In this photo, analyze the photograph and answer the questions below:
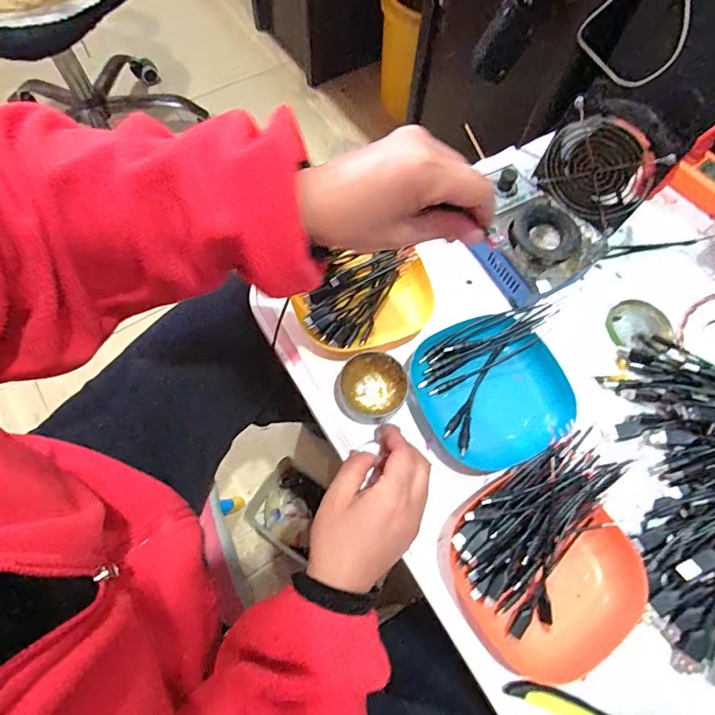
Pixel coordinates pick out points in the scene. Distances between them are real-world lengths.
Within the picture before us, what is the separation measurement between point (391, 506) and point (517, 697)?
0.576 ft

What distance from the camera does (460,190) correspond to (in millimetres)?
261

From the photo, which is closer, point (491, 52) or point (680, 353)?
point (680, 353)

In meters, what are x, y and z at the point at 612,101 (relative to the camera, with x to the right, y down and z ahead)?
(0.262, -0.263, 0.470)

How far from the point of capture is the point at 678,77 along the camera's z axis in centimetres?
54.2

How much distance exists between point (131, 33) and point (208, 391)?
1.323 meters

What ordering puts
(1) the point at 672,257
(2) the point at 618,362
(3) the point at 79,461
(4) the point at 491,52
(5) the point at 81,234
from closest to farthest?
(5) the point at 81,234, (3) the point at 79,461, (2) the point at 618,362, (1) the point at 672,257, (4) the point at 491,52

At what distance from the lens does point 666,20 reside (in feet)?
1.744

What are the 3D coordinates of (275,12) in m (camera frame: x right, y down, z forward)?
(-0.248, -1.050, 1.395)

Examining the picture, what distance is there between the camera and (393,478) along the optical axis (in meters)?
0.343

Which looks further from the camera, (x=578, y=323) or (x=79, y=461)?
(x=578, y=323)

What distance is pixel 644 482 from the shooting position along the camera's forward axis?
41.8 cm

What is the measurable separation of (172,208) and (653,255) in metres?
0.510

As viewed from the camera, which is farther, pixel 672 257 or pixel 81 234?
pixel 672 257

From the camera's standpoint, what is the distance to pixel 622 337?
0.478 m

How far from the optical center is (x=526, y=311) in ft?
1.471

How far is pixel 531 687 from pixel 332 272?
393mm

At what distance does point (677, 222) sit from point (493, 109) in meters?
0.357

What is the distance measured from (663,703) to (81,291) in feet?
1.733

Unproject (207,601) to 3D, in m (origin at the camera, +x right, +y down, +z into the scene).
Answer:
(-0.129, 0.210, 0.395)

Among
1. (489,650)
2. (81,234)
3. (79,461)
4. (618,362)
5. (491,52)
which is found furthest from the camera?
(491,52)

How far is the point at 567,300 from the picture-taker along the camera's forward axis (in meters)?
0.502

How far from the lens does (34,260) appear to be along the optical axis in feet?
0.974
